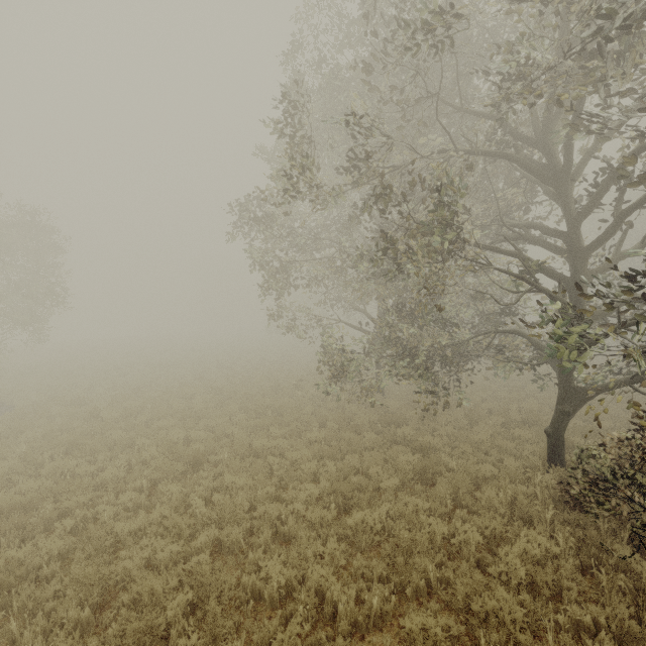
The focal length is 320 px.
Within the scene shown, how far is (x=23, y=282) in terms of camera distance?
20750mm

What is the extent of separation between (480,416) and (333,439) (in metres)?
6.76

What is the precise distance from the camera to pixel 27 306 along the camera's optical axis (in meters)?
23.2

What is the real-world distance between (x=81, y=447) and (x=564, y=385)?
13.9 metres

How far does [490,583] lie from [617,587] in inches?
87.7

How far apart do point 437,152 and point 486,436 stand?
29.3 feet

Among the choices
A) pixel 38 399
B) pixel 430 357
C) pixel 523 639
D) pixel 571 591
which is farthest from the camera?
pixel 38 399

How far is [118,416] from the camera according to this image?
43.7 feet

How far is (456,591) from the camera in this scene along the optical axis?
16.6 ft

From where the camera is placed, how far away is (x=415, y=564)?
5453 mm

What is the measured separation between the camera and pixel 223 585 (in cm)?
487

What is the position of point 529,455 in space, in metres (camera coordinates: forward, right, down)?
(9.62, 6.15, 3.96)

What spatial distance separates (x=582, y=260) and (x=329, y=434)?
8.91 meters

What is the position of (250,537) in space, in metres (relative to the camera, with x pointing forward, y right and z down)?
(6.80, -1.52, 4.51)

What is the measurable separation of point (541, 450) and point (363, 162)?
9694 millimetres

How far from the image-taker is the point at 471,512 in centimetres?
748

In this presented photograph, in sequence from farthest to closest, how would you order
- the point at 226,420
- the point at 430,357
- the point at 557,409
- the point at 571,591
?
1. the point at 226,420
2. the point at 430,357
3. the point at 557,409
4. the point at 571,591

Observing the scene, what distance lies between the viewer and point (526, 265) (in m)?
7.59

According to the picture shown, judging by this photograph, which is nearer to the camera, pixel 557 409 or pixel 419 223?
pixel 419 223

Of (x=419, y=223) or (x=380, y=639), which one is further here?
(x=419, y=223)

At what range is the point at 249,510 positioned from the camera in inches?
304

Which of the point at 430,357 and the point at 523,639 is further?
the point at 430,357

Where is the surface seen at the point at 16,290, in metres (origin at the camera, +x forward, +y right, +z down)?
(20.52, -19.46, -2.08)
